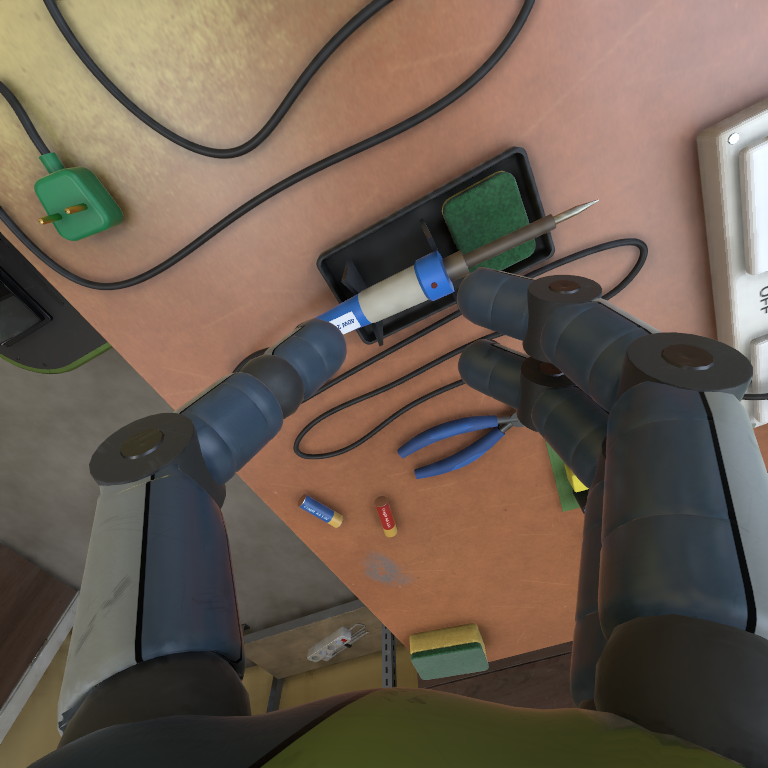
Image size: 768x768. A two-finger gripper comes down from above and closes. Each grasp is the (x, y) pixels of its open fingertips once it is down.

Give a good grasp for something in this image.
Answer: [[370, 516], [403, 510]]

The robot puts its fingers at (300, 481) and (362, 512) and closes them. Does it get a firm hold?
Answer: No

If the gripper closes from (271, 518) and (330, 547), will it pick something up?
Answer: No

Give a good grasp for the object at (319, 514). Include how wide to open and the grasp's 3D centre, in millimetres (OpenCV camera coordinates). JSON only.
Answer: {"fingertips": [[287, 487], [353, 525]], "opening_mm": 86, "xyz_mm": [-64, 128, 428]}

